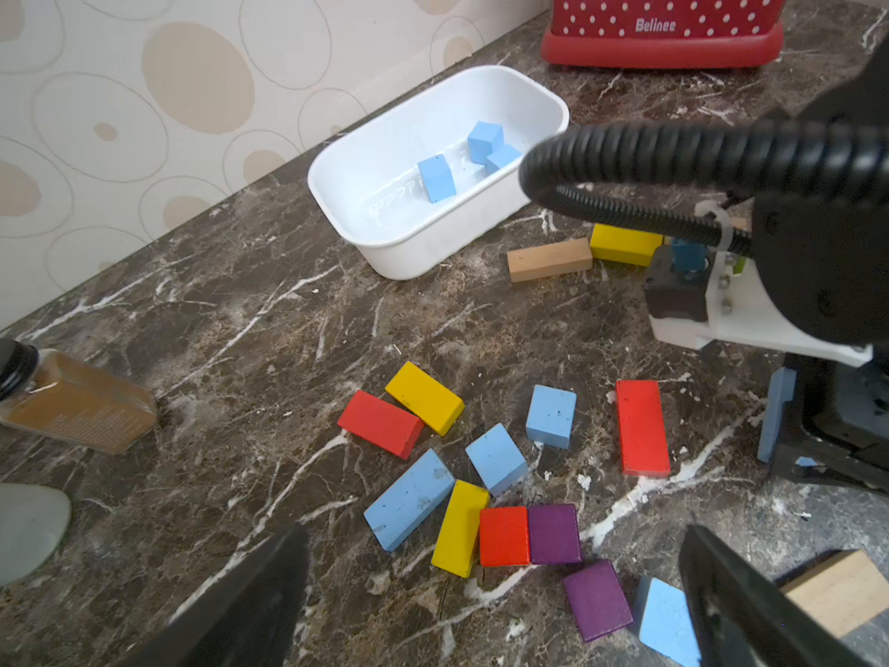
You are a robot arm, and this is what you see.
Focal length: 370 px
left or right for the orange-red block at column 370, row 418 Left
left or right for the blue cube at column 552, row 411 Right
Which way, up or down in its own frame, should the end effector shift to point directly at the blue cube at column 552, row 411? Down
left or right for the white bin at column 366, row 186 Left
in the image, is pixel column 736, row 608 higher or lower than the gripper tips Lower
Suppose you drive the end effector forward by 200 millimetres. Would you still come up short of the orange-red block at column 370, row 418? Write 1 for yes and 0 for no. 0
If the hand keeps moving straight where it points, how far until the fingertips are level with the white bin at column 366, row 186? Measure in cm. 38.4 centimetres
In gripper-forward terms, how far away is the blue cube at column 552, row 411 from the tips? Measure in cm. 14.2 centimetres
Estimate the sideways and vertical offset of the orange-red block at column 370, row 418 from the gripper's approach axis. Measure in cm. 9.5 centimetres left / 9.7 centimetres down
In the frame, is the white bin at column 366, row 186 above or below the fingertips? Above
